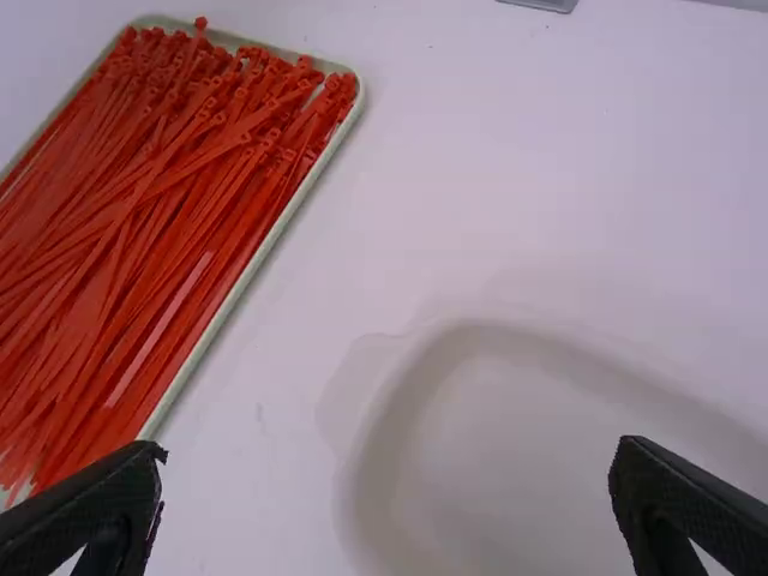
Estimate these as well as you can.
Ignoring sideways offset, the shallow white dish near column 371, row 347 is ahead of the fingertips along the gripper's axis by 16.6 centimetres.
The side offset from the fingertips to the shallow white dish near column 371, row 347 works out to 1.0 centimetres left.
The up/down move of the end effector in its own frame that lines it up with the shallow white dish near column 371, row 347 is 7.7 centimetres down.
